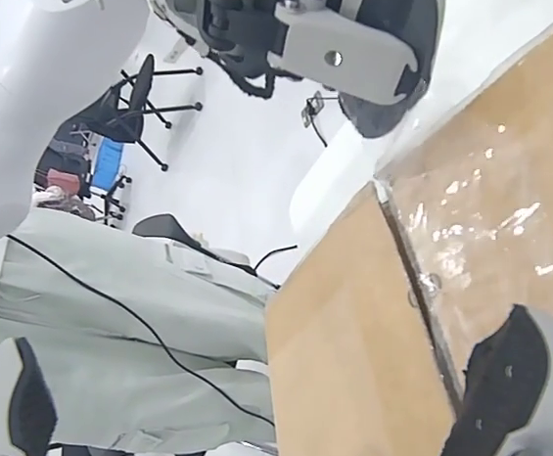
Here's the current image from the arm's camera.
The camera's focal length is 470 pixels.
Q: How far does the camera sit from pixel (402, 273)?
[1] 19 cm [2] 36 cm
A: 1
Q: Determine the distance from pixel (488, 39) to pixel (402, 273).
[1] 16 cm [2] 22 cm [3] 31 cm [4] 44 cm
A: 3
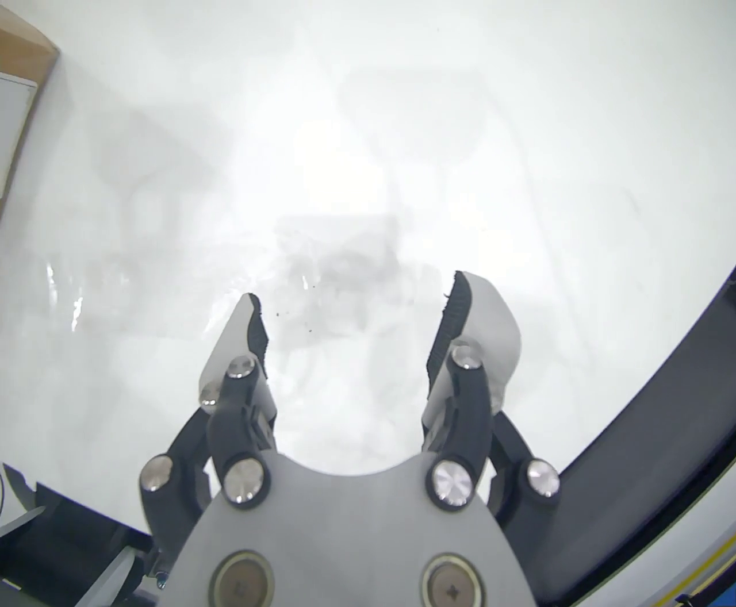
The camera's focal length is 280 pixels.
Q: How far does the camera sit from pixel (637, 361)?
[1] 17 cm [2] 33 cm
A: 1
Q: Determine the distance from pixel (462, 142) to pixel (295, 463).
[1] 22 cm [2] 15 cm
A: 2
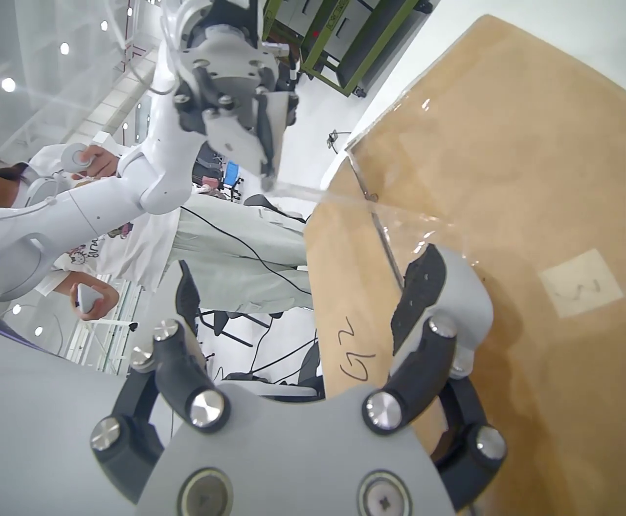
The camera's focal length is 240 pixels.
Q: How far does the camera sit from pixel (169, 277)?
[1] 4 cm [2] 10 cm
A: 2
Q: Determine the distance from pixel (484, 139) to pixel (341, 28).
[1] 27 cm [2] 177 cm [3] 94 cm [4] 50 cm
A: 2
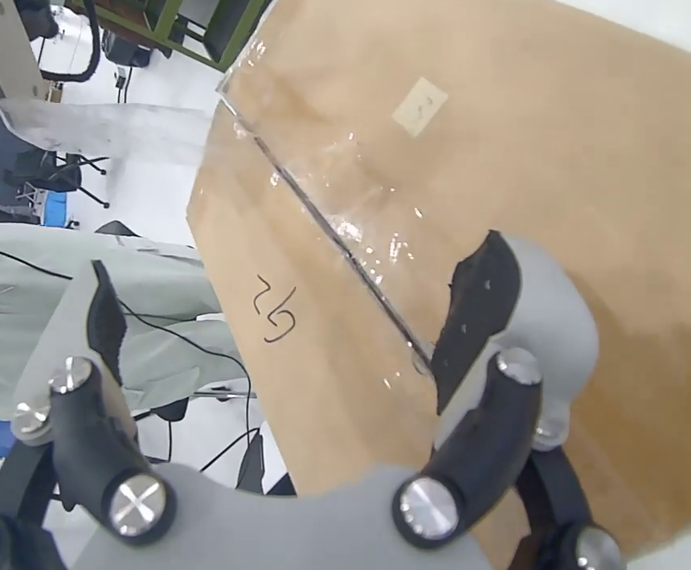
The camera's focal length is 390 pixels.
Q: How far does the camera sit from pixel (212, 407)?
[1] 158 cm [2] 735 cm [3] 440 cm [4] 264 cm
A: 1
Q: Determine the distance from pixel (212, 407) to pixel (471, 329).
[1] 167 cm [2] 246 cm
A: 1
